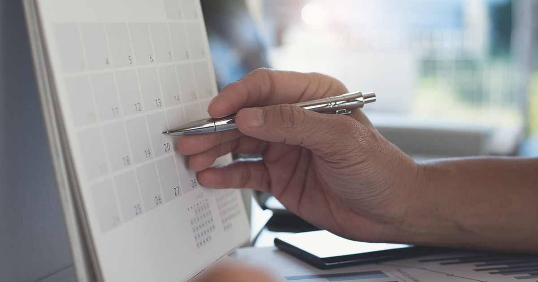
Guess the length of the silver pen at (312, 105). Report lengths in inches. 5.5
